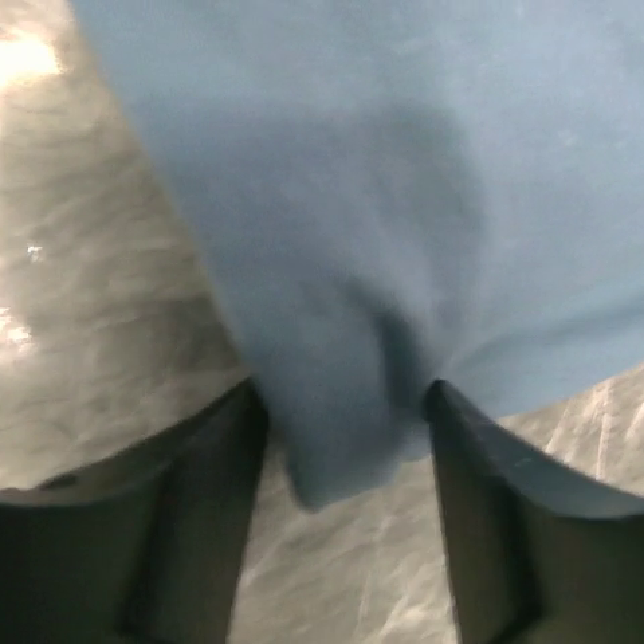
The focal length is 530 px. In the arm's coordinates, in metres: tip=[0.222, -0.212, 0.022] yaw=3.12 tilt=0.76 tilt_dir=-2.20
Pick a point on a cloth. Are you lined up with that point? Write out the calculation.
Cloth: at (502, 197)
Spot straight below the gripper: (345, 386)
Gap right in the picture ~ 0.052 m
Gap up in the picture ~ 0.052 m
Picture right, in the arm's axes = (cos(yaw), sin(yaw)) = (cos(3.12), sin(3.12)) = (-1.000, 0.022)
Picture up, in the arm's axes = (-sin(yaw), cos(yaw)) = (-0.022, -1.000)
Move = gap right * picture right + gap up * picture up = 0.052 * (-1.000, 0.022) + 0.052 * (-0.022, -1.000) = (-0.053, -0.051) m
Goal = tip + move = (0.222, -0.212) + (-0.053, -0.051) = (0.169, -0.263) m
Distance to move = sqrt((-0.053)**2 + (-0.051)**2) = 0.074 m
Lined up (within 0.02 m)? 0.074 >= 0.02, so no
